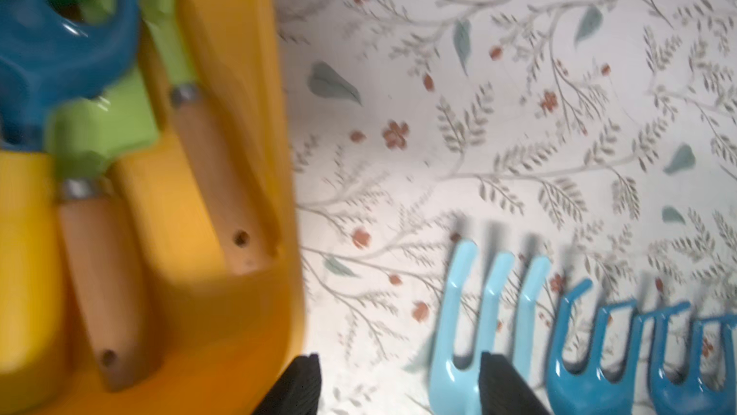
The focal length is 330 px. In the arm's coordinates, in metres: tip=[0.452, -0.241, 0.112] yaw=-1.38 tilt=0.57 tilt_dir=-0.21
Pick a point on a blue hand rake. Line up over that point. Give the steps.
Blue hand rake: pixel (33, 49)
Where the gripper would land: (354, 289)
Offset right in the image ≈ -0.137 m
Offset up in the image ≈ 0.106 m
Image right, in the arm's axes = (cos(yaw), sin(yaw)) = (cos(-1.38), sin(-1.38)) = (0.190, -0.982)
Image up, in the arm's axes = (-sin(yaw), cos(yaw)) = (0.982, 0.190)
Move = offset right · image right + offset up · image up = -0.137 · (0.190, -0.982) + 0.106 · (0.982, 0.190) = (0.078, 0.155) m
Goal = tip + move = (0.452, -0.241) + (0.078, 0.155) = (0.530, -0.086) m
Length of the move = √(0.078² + 0.155²) = 0.174 m
Lined up before moving (within 0.02 m)? 0.174 ≥ 0.02, so no
